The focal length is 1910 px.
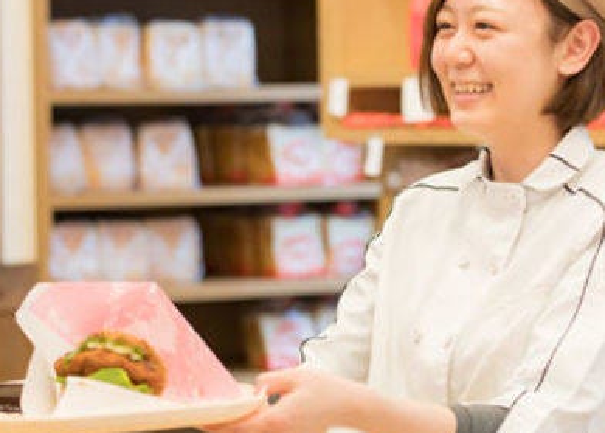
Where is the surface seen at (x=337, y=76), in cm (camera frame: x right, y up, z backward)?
(8, 31, -422)

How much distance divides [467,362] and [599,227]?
0.21 meters

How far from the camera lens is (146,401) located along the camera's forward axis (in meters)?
2.04

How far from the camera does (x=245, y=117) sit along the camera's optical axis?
5.64m

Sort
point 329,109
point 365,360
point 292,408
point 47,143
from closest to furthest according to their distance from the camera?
point 292,408
point 365,360
point 329,109
point 47,143

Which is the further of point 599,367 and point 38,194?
point 38,194

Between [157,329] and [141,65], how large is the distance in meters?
3.33

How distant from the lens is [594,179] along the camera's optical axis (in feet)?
7.16

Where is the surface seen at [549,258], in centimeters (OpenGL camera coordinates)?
(28, -5, -215)

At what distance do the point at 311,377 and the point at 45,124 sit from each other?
10.7 feet

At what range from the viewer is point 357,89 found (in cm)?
421

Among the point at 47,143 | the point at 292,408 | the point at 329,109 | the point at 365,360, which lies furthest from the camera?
the point at 47,143

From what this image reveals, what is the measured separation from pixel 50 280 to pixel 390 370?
2.92 metres

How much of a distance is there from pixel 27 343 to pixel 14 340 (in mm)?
47

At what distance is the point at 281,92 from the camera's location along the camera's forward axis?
5.53m

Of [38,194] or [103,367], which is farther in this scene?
[38,194]

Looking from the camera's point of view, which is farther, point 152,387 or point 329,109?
point 329,109

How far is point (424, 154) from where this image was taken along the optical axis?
4.26 meters

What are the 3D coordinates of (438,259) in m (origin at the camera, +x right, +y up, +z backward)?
(0.16, -0.05, -2.25)

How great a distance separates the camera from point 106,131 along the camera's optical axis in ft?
17.7

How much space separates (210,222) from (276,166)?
0.34 metres

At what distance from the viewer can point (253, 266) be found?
563 centimetres

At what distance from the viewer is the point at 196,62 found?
5.47 m
